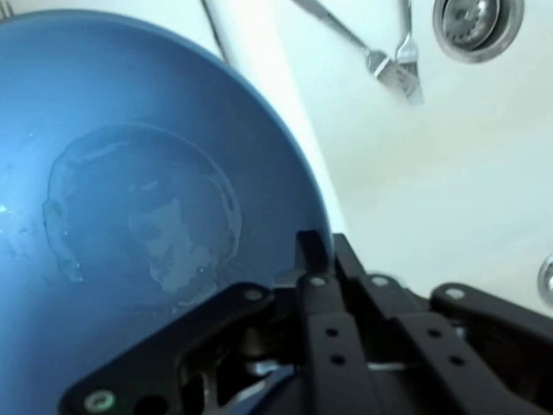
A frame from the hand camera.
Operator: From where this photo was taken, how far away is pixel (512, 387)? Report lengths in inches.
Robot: Maybe 4.4 inches.
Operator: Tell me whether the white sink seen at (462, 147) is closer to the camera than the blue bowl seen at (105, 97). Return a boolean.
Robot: false
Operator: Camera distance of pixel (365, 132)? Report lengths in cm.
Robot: 59.1 centimeters, roughly.
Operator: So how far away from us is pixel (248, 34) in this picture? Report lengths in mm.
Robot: That's 372 millimeters.
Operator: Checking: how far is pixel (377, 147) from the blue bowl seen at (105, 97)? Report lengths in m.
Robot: Looks like 0.462 meters.
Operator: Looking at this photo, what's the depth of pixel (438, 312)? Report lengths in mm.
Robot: I'd say 123 millimeters.
